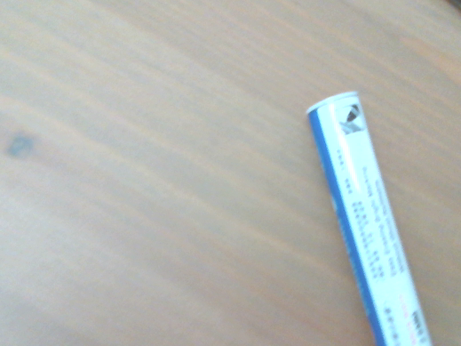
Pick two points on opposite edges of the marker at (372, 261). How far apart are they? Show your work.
Actual size ≈ 1.6 cm
Endpoints: (352, 267), (403, 252)
Size in pixels = √((403 - 352)² + (267 - 252)²) = 53 px
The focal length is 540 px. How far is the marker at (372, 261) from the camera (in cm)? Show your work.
Depth = focal length × actual size / size in pixels = 540 × 1.6 / 53 = 16.3 cm
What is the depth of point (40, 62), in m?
0.192
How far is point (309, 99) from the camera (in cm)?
19.6
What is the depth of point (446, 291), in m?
0.190
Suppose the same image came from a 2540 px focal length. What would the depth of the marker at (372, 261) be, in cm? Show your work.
Depth = focal length × actual size / size in pixels = 2540 × 1.6 / 53 = 76.7 cm
